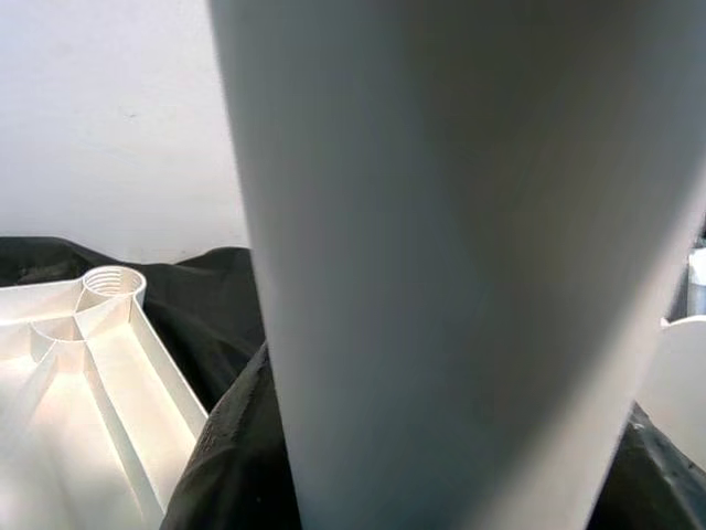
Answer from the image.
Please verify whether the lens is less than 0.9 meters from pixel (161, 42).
yes
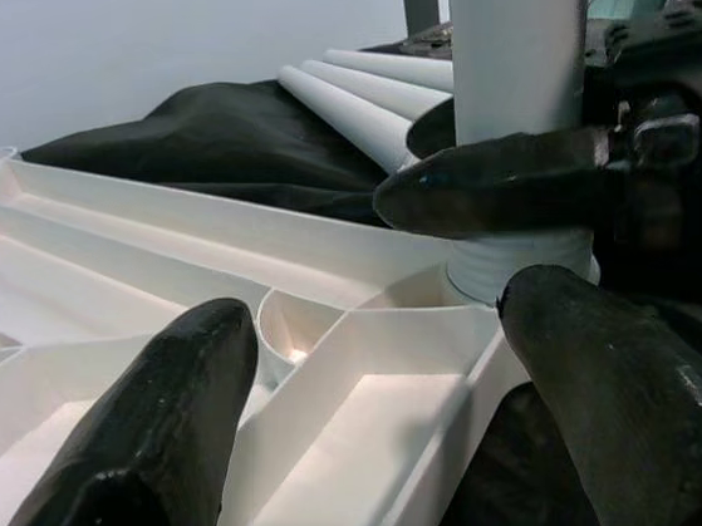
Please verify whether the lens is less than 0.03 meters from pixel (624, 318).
no
